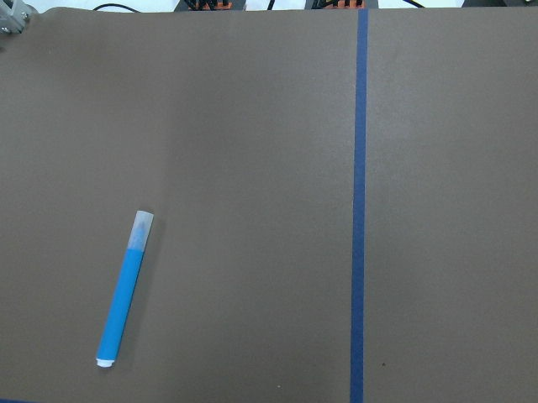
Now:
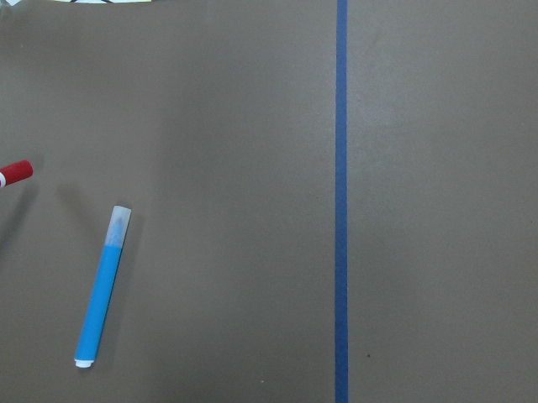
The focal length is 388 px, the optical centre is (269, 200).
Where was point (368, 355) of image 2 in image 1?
[383, 364]
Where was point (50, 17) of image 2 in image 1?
[78, 24]
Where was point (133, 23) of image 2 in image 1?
[158, 32]
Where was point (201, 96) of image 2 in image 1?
[223, 106]
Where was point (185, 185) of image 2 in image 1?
[206, 191]
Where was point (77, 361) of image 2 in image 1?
[99, 360]
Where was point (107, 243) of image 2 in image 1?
[129, 247]
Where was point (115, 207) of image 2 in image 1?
[138, 212]
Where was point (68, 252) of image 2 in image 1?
[91, 254]
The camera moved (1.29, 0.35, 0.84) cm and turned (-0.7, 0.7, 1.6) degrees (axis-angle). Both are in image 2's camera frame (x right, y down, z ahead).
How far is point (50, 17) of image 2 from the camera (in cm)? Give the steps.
Same point in image 1: (78, 24)
Lens distortion: small
Without the rotation = (78, 24) rotated by (0.7, -0.7, -1.6) degrees = (66, 23)
Parallax in x = 66 - 50 = 16 px
Pixels from centre = 66 - 269 = -203 px
Depth = (focal length × move right - pixels from centre × move ahead) / parallax = (388 × 1.29 - (-203) × 0.84) / 16 = (500.52 - (-170.52)) / 16 = 671.04 / 16 = 41.9 cm
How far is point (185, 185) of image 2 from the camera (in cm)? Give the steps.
Same point in image 1: (206, 191)
Lens distortion: small
Without the rotation = (206, 191) rotated by (0.7, -0.7, -1.6) degrees = (201, 188)
Parallax in x = 201 - 185 = 16 px
Pixels from centre = 201 - 269 = -68 px
Depth = (focal length × move right - pixels from centre × move ahead) / parallax = (388 × 1.29 - (-68) × 0.84) / 16 = (500.52 - (-57.12)) / 16 = 557.64 / 16 = 34.9 cm
